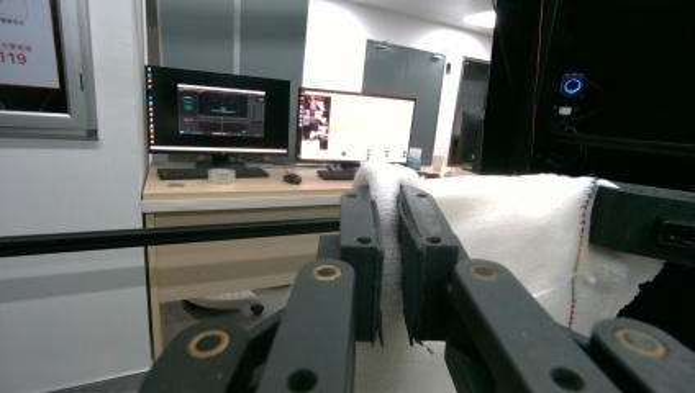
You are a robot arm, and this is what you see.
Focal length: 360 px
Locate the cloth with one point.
(510,238)
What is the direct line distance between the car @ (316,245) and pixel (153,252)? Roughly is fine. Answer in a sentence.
I can't spot any car.
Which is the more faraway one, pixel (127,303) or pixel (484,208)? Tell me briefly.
pixel (127,303)
